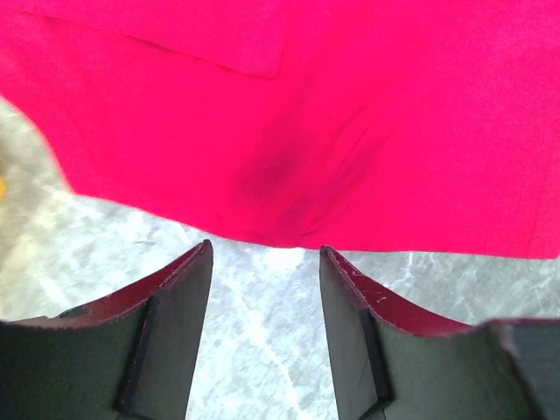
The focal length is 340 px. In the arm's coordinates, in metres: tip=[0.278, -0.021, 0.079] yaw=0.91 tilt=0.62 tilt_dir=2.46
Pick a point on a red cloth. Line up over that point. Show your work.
Red cloth: pixel (348, 124)
Where the gripper would land: (269, 210)
Error right in the image ~ 0.048 m
Error up in the image ~ 0.054 m
Image right, in the arm's axes = (cos(yaw), sin(yaw)) = (cos(0.91), sin(0.91)) = (0.614, 0.790)
Image up, in the arm's axes = (-sin(yaw), cos(yaw)) = (-0.790, 0.614)
Move = error right * image right + error up * image up = 0.048 * (0.614, 0.790) + 0.054 * (-0.790, 0.614) = (-0.013, 0.071) m
Target = tip + move = (0.278, -0.021) + (-0.013, 0.071) = (0.265, 0.050) m
Distance to move = sqrt((-0.013)**2 + 0.071**2) = 0.072 m
Already lined up (within 0.02 m)? 0.072 >= 0.02, so no
